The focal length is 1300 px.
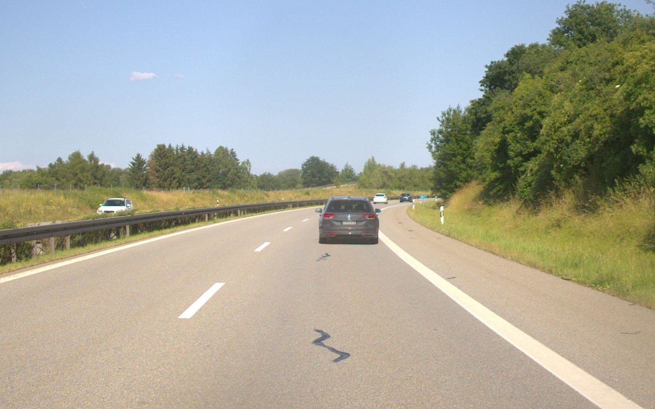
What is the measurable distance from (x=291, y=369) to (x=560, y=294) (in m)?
9.37

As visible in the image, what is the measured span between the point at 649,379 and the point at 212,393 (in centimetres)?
367

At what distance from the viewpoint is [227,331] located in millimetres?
14234

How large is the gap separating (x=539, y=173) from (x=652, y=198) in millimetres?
18762

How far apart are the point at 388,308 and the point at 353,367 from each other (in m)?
5.80

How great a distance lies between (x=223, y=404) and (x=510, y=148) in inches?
2456

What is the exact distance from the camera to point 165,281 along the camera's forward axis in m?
21.8

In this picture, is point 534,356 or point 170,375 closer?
point 170,375

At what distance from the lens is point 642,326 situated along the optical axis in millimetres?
15196

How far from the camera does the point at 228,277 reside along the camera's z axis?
75.4ft

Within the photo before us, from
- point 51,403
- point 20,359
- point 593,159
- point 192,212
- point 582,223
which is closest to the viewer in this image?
point 51,403

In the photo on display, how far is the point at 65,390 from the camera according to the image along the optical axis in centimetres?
980

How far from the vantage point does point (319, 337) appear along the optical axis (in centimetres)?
1384

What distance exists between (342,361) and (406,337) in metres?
2.08

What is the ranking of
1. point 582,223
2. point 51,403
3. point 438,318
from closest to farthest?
point 51,403, point 438,318, point 582,223

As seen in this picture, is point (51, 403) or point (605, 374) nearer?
point (51, 403)

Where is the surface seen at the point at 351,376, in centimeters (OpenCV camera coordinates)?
(20, 143, 1091)

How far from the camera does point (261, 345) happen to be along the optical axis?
12948 millimetres

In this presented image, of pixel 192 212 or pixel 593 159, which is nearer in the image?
pixel 593 159

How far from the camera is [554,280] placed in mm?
22856

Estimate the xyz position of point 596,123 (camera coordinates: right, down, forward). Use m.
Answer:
(8.80, -2.61, 42.66)

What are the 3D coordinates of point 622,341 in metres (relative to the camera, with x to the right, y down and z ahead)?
(3.07, 1.42, 13.59)

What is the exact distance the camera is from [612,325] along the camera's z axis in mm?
15252
